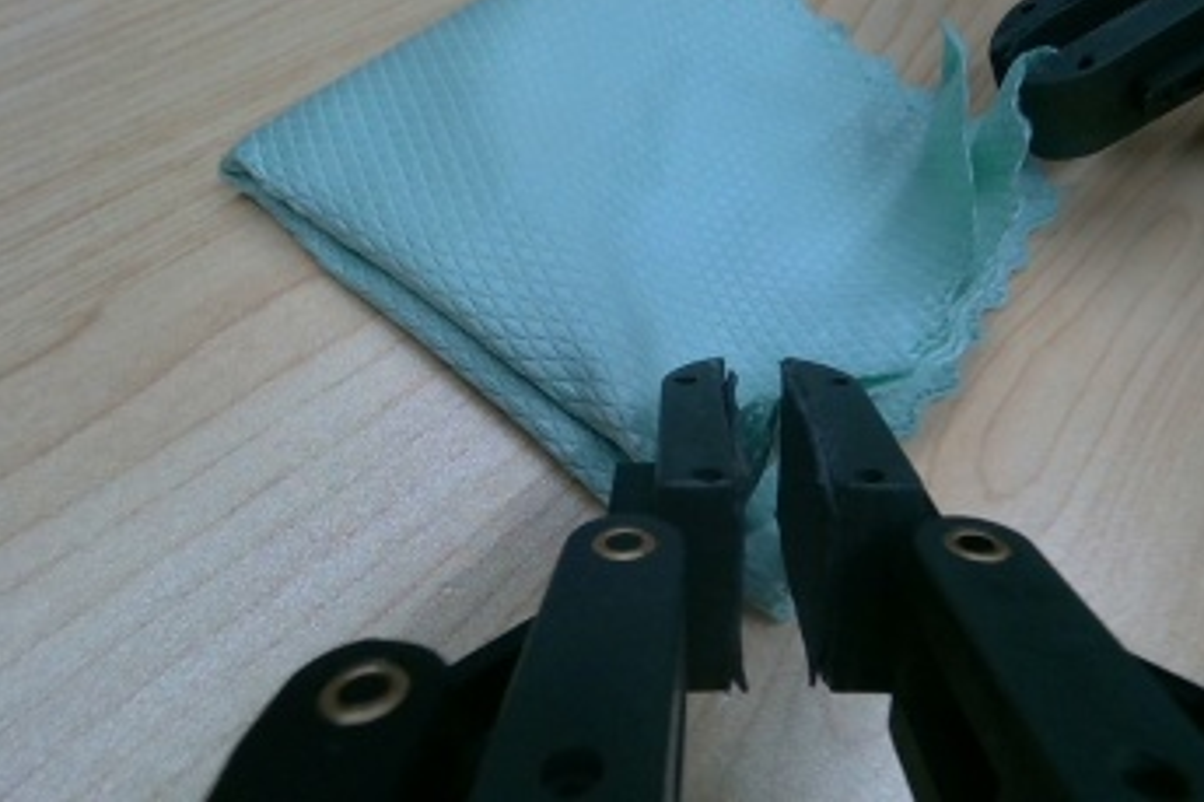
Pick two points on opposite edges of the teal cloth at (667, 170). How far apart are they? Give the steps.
Real span ≈ 12.0 cm
Edges: (470, 7), (936, 393)
Span in the image = √((936 - 470)² + (393 - 7)²) = 605 px
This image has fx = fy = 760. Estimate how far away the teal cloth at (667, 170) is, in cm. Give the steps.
Distance = focal length × real span / span in the image = 760 × 12.0 / 605 = 15.1 cm
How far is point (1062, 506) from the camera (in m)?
0.135
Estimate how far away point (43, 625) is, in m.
0.098
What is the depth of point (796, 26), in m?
0.182
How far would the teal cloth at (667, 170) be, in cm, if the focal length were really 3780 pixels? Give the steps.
Distance = focal length × real span / span in the image = 3780 × 12.0 / 605 = 75.0 cm
